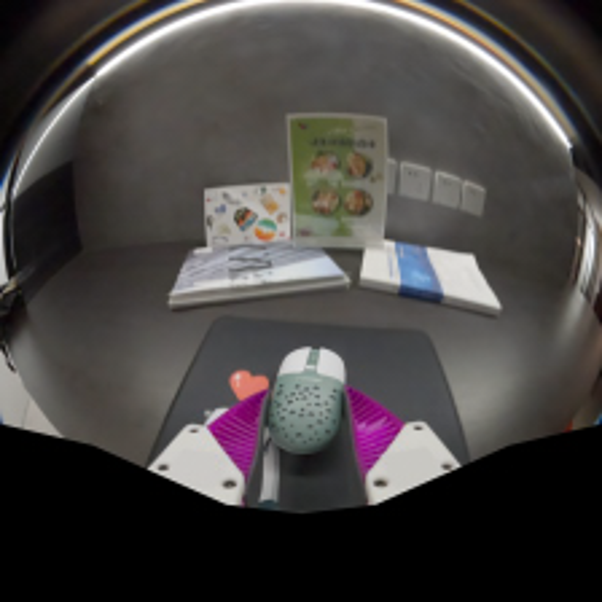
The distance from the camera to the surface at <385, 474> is 60 millimetres.
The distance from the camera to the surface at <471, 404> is 195 millimetres.
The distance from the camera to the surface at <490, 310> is 339 millimetres.
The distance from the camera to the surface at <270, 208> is 528 millimetres.
